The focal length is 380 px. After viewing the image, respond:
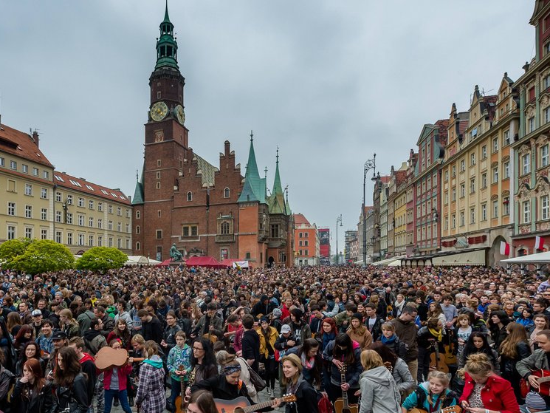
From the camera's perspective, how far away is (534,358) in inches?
187

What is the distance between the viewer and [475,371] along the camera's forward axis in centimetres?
413

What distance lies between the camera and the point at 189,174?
60963 millimetres

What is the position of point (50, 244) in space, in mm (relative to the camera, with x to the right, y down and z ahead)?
(-15112, 2585, 25632)

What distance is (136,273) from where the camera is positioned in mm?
28645

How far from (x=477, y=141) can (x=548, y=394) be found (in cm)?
3205

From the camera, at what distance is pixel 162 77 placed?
6396 centimetres

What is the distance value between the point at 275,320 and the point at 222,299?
402 centimetres

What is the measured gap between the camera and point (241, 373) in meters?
4.59

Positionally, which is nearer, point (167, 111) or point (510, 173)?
point (510, 173)

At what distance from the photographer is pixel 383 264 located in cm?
3923

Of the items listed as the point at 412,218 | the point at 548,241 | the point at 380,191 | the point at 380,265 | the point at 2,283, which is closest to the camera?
the point at 2,283

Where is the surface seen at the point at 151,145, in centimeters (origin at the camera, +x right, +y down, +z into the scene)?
(-2037, -1012, 6272)

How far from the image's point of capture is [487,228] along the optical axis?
3030 cm

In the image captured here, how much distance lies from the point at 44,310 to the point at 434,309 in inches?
366

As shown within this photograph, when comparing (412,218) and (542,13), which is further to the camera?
(412,218)

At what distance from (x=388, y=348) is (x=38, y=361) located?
4.49 meters

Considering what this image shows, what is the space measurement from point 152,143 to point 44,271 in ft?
135

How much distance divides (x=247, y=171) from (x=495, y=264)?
38918mm

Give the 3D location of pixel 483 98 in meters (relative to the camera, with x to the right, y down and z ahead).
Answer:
(19.24, -9.93, 34.64)

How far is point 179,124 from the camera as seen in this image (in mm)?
63488

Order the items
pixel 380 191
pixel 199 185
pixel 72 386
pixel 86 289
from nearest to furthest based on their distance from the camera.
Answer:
pixel 72 386 → pixel 86 289 → pixel 199 185 → pixel 380 191
